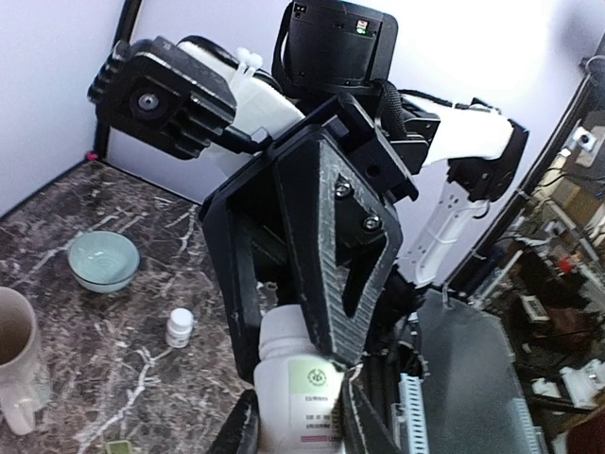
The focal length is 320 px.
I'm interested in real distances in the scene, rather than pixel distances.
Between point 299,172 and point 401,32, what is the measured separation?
603 millimetres

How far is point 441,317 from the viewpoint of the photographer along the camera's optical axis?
75.1 centimetres

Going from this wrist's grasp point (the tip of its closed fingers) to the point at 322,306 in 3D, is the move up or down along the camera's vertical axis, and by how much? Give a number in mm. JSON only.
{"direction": "up", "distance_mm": 31}

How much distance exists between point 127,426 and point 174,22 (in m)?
0.748

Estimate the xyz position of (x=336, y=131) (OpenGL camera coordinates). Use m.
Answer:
(0.018, 0.042, -0.135)

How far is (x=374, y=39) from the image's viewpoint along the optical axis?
0.173 metres

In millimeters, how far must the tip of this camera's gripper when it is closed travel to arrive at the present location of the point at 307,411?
18

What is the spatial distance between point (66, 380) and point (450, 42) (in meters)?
0.862

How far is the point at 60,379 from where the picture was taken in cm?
30.1

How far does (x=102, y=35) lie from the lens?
1.734 ft

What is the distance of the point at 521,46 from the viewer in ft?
1.656

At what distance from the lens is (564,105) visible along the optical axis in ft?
1.794

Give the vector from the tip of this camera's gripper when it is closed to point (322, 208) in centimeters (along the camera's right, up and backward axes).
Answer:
(0.7, 6.1, -1.4)

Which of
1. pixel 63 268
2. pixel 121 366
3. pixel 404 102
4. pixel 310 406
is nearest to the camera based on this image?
pixel 310 406

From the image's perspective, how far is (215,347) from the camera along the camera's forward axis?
45.1cm

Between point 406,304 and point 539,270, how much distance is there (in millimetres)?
3338

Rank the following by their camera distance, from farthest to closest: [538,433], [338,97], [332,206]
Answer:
[538,433]
[338,97]
[332,206]

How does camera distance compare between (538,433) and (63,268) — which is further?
(538,433)

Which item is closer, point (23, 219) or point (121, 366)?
point (121, 366)

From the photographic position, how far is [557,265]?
290.4 cm

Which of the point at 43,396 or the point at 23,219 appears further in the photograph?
the point at 23,219

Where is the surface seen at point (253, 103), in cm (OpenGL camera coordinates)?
(-1.8, 5.5, -13.6)

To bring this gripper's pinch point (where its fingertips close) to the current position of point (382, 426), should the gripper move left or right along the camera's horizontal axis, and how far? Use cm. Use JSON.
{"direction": "right", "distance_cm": 1.9}

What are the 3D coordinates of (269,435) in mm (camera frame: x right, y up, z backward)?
(-6, -54, -73)

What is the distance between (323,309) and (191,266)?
512mm

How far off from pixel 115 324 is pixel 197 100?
41.5cm

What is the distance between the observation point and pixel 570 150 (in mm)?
582
